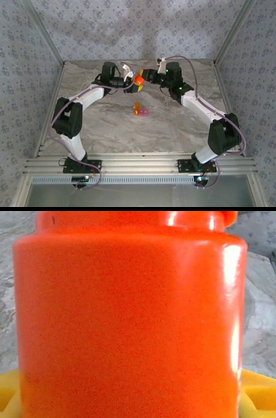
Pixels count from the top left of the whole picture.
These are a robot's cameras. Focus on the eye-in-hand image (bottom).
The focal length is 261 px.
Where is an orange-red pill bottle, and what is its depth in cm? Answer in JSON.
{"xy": [130, 304], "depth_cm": 4.7}
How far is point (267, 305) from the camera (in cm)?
49.8
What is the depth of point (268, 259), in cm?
69.3
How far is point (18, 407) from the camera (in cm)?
6.3
